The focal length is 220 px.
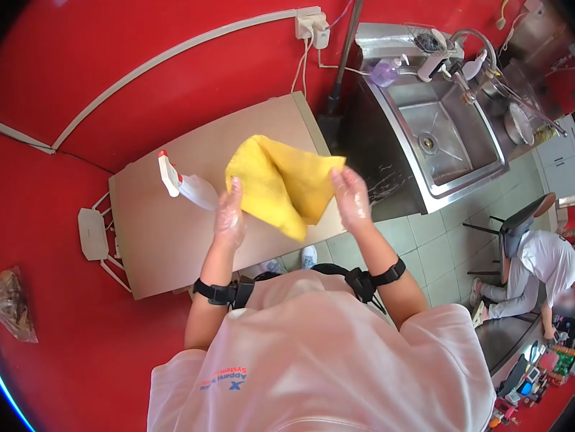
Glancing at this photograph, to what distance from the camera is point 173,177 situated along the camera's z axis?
1.273 ft

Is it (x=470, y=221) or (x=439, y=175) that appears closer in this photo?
(x=439, y=175)

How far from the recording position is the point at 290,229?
16.35 inches

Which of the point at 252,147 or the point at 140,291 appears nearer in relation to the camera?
the point at 252,147

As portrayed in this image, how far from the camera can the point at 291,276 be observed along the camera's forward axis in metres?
0.51

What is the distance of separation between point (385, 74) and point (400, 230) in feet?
3.40

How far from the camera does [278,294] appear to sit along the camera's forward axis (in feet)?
1.45

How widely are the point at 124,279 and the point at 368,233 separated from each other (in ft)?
2.65

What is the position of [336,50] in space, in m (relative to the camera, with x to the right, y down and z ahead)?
(0.169, -0.576, 0.599)

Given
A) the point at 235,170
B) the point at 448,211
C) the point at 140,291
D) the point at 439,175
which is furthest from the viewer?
the point at 448,211

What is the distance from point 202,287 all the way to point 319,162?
28.7cm

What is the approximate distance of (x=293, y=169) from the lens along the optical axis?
1.265ft

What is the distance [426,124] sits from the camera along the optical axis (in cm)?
81.9

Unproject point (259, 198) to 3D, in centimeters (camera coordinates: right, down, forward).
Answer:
(-5.0, -3.1, 38.6)

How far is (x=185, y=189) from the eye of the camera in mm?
438

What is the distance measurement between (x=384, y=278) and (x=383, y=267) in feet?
0.06

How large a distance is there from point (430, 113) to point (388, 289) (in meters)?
0.93

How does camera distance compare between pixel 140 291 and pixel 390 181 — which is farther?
pixel 390 181

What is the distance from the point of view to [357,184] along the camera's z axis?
1.139 ft

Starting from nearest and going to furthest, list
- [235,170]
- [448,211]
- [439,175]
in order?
1. [235,170]
2. [439,175]
3. [448,211]

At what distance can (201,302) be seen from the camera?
1.095 feet

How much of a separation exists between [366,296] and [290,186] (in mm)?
263

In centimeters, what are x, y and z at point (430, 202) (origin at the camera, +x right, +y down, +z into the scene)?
(45.2, -4.3, 59.6)
